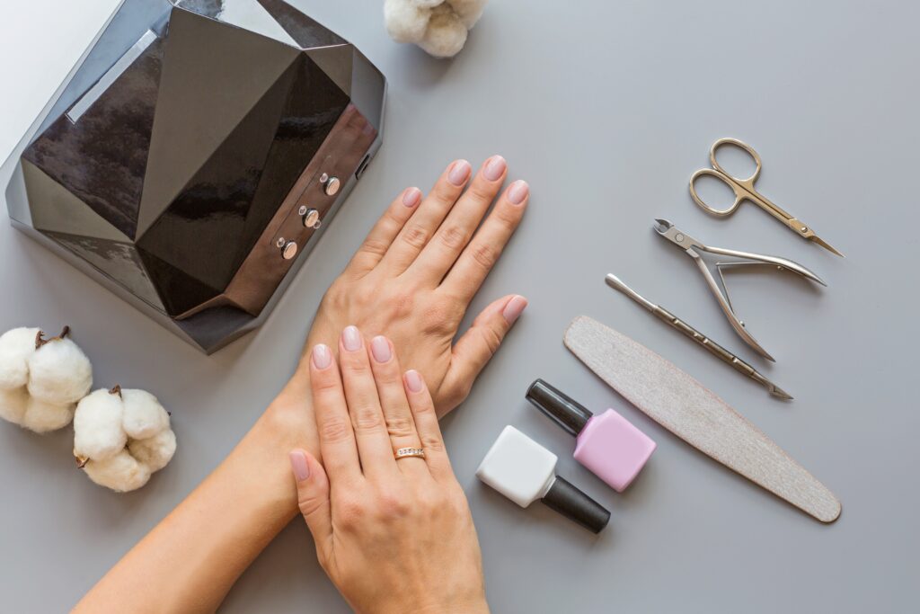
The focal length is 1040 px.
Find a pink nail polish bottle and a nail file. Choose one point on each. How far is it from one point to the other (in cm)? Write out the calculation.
Pink nail polish bottle: pixel (597, 436), depth ≈ 55.2 cm
Nail file: pixel (697, 415), depth ≈ 56.3 cm
Offset across the image ≈ 5.7 cm
Depth offset = 56.3 − 55.2 = 1.1 cm
Distance = √(offset across the image² + depth offset²) = √(5.7² + 1.1²) = 5.8 cm
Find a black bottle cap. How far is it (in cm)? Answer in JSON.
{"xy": [576, 505], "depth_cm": 54.7}
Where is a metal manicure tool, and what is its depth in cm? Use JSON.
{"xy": [698, 338], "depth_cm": 56.4}
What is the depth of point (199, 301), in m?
0.535
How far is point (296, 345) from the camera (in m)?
0.575
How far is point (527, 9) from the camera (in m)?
0.590
